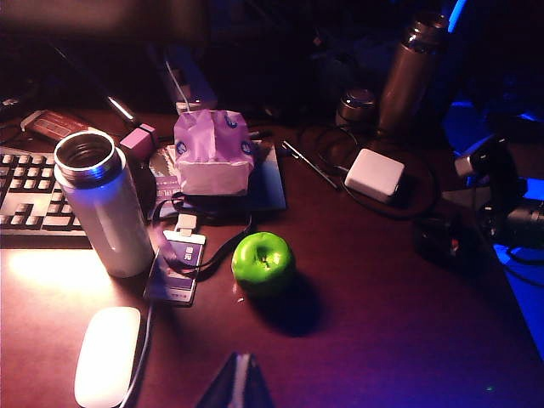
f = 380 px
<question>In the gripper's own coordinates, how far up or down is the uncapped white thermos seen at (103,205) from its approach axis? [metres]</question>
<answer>The gripper's vertical error to the uncapped white thermos seen at (103,205), expressed in its own frame, is 0.114 m down.</answer>
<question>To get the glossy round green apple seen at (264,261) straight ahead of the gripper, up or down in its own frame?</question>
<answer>To aim directly at the glossy round green apple seen at (264,261), the end effector must shift, in its own frame, down.</answer>
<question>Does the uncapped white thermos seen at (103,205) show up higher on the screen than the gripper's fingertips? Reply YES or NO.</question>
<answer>YES.</answer>
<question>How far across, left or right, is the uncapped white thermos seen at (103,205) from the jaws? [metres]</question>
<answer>0.174 m to the left, roughly.</answer>
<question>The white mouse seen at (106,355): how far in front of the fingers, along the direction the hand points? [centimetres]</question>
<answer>The white mouse seen at (106,355) is 23.3 cm ahead.</answer>
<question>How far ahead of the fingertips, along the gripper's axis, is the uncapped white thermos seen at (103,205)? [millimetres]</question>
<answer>281 mm from the fingertips.</answer>
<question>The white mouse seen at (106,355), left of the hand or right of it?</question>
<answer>Left, as far as I can tell.</answer>
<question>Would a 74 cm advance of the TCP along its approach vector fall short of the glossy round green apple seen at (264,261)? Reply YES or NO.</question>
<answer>NO</answer>
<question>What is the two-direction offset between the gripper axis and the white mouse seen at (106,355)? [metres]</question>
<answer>To line the gripper up with the white mouse seen at (106,355) in its own frame, it should move 0.187 m to the left and 0.280 m down.</answer>
